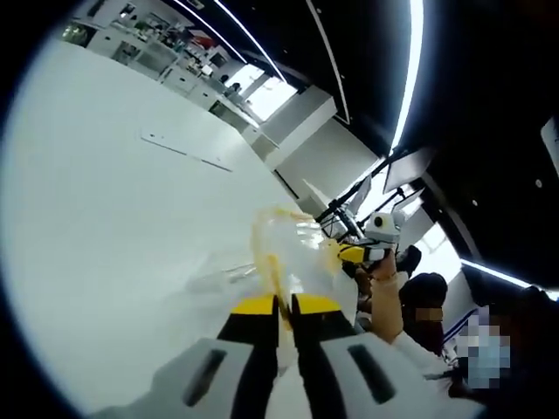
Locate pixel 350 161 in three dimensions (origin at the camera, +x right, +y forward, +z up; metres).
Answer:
(1.809, 4.592, 1.270)

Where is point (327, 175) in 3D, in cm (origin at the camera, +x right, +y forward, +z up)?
(120.7, 480.8, 87.7)

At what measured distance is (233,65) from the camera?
16.572 feet

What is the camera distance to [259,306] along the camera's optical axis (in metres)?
0.09

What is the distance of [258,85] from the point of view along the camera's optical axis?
532.0cm

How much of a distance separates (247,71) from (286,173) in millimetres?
4165

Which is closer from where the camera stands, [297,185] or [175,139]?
[175,139]

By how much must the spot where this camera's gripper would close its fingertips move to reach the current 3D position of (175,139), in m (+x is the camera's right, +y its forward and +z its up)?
(-0.124, 0.056, 0.132)

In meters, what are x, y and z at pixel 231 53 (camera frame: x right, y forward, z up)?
(-1.865, 4.664, 5.551)

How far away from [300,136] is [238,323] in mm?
4822

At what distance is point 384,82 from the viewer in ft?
7.17

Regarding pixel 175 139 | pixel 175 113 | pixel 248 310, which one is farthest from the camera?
pixel 175 113

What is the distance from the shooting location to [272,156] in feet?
14.74

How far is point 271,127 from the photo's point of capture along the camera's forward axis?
442.3 centimetres

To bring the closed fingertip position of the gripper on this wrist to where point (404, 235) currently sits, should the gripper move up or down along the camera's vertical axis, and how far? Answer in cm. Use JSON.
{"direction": "down", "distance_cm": 65.3}

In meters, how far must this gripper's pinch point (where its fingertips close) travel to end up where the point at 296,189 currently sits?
5.08

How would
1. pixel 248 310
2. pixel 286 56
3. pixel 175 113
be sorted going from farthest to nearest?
pixel 286 56, pixel 175 113, pixel 248 310

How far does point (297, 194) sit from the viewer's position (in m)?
5.13

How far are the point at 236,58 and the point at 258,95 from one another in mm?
1890

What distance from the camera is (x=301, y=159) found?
514.1 cm

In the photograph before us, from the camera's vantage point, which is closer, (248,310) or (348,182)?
(248,310)

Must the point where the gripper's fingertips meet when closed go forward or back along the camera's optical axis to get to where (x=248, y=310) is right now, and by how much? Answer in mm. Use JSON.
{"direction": "back", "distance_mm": 35}

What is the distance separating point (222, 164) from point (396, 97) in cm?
334.9

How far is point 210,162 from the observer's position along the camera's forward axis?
8.71 inches

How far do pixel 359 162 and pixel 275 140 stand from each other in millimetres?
2261

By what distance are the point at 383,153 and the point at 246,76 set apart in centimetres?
520.2
